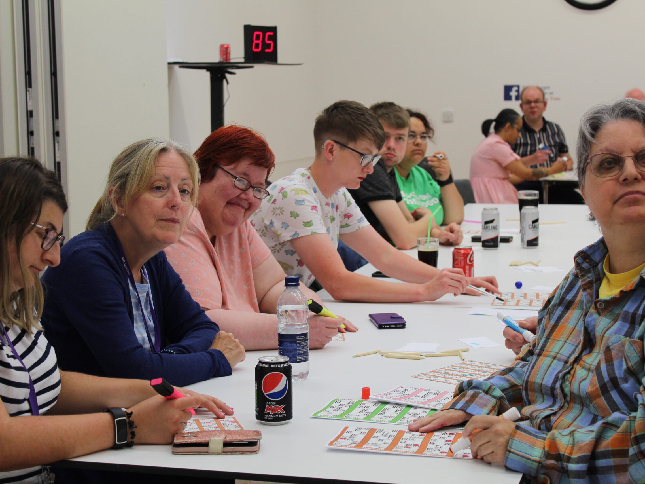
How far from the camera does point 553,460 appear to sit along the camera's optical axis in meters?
1.04

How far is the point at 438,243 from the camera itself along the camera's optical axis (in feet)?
9.66

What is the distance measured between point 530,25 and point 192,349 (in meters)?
6.82

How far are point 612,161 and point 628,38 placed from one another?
22.3 ft

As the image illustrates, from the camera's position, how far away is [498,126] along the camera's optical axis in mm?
6006

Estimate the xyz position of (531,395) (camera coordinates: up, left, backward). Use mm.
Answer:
(-305, -417, -1289)

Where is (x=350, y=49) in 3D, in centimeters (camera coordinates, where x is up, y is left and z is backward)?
(228, -33, -773)

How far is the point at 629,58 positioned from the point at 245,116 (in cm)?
435

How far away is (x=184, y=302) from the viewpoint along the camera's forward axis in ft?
5.50

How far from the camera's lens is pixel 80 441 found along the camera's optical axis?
1.14m

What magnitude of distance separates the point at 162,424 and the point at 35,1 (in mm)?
2663

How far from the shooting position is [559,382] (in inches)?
47.8

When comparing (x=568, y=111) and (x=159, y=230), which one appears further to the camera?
(x=568, y=111)

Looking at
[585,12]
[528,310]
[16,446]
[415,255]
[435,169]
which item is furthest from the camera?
[585,12]

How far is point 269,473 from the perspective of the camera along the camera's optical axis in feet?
3.50

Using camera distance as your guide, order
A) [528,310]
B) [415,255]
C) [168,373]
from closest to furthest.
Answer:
[168,373], [528,310], [415,255]

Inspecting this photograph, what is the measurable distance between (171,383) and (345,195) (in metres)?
1.44

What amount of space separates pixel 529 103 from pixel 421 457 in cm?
595

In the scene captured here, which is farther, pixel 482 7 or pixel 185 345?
pixel 482 7

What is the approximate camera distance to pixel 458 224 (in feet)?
13.4

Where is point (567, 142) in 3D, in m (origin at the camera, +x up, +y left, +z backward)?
(1.07, -2.64, -6.97)

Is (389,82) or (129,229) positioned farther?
(389,82)

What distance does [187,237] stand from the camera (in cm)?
183
